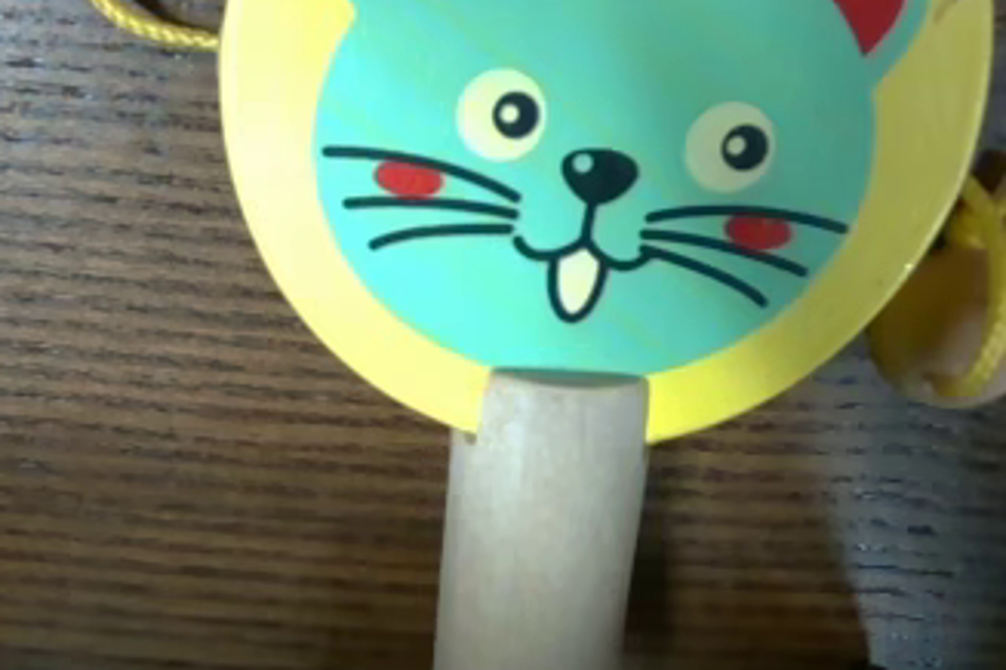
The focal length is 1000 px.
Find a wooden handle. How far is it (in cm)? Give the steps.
Pixel: (546, 471)
Edge pixels: (438, 638), (616, 654)
Apparent size = sqrt((616 - 438)**2 + (654 - 638)**2) = 179 px
Physical size ~ 1.4 cm
Distance = focal length * physical size / apparent size = 1000 * 1.4 / 179 = 7.8 cm
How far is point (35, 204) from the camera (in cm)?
8.0
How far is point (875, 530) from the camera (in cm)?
9.0
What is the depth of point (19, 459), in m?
0.089
